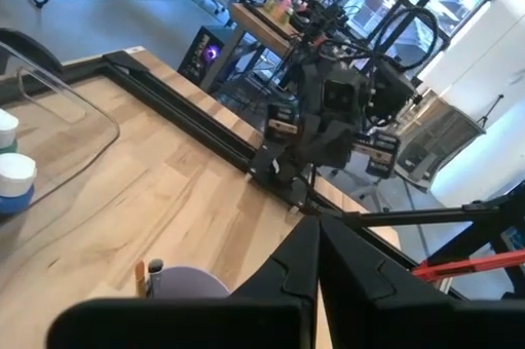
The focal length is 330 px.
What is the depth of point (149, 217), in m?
0.419
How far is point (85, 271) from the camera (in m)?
0.325
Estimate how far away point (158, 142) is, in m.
0.537
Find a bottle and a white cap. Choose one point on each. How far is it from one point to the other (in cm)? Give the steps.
Bottle: at (6, 193), depth ≈ 24.3 cm
White cap: at (13, 168), depth ≈ 24.1 cm
Gap in the image plane ≈ 2.0 cm
Depth gap = 24.3 − 24.1 = 0.2 cm
Straight-line distance = √(gap in the image plane² + depth gap²) = √(2.0² + 0.2²) = 2.0 cm
